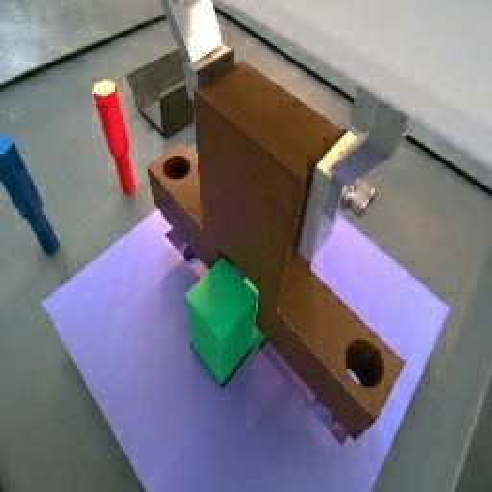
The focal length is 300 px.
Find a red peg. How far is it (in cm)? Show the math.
Location: (114, 131)
Opposite edges: (106, 140), (126, 134)
Size in the image = sqrt((126 - 106)^2 + (140 - 134)^2) = 21 px
True size: about 2.0 cm
Distance from the camera = focal length * true size / size in the image = 300 * 2.0 / 21 = 28.6 cm
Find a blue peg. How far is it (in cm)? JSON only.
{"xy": [27, 193], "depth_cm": 26.1}
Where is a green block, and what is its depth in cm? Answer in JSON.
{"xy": [223, 318], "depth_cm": 16.9}
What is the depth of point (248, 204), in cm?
14.4
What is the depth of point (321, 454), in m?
0.188
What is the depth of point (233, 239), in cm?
17.1
